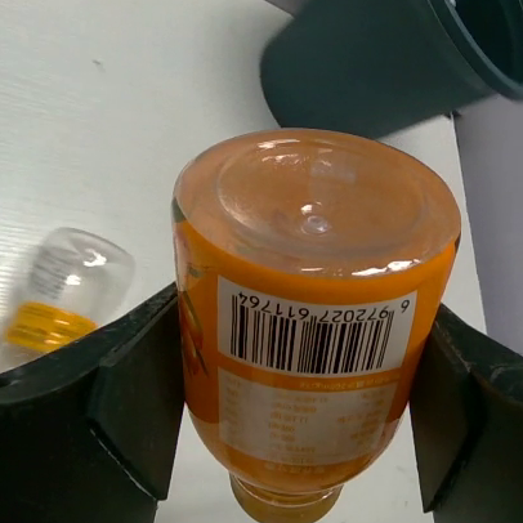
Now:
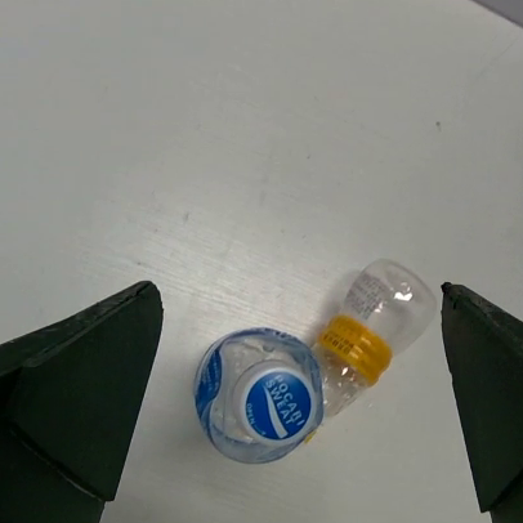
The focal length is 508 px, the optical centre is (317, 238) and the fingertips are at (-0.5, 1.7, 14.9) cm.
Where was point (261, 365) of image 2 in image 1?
out of view
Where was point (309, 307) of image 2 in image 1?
out of view
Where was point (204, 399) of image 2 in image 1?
out of view
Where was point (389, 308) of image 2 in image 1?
[84, 276]
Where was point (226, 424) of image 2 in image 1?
out of view
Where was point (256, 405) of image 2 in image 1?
out of view
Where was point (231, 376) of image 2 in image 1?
out of view
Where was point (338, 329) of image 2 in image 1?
[26, 319]
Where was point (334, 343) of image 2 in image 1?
[23, 336]
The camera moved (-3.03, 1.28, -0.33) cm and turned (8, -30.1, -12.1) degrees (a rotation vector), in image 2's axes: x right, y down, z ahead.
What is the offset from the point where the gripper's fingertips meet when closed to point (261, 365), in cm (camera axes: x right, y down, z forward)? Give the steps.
Same point in image 1: out of view, so can't triangulate
Depth by eye: about 19.2 cm
Right of the camera = (x - centre x) * depth / focal length = (261 - 317) * 19.2 / 508 = -2.1 cm
Down from the camera = (y - centre y) * depth / focal length = (365 - 238) * 19.2 / 508 = 4.8 cm
From the fingertips = (right, down, depth) - fingertips = (-2.1, 4.8, 19.2) - (-0.5, 1.7, 14.9) = (-1.6, 3.1, 4.3) cm
Is that point where the fingertips would close? no
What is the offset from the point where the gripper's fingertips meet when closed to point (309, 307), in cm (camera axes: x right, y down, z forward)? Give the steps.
Same point in image 1: out of view, so can't triangulate
Depth by eye: about 41.4 cm
Right of the camera = (x - centre x) * depth / focal length = (309 - 317) * 41.4 / 508 = -0.7 cm
Down from the camera = (y - centre y) * depth / focal length = (307 - 238) * 41.4 / 508 = 5.6 cm
From the fingertips = (right, down, depth) - fingertips = (-0.7, 5.6, 41.4) - (-0.5, 1.7, 14.9) = (-0.2, 3.9, 26.5) cm
Is that point where the fingertips would close? no
